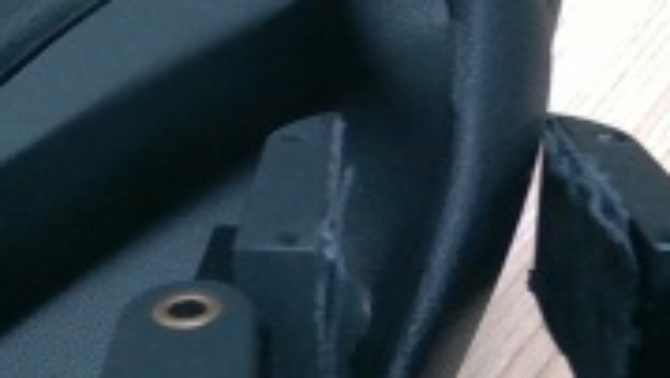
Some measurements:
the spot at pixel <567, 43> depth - 17cm
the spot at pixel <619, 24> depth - 17cm
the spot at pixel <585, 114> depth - 16cm
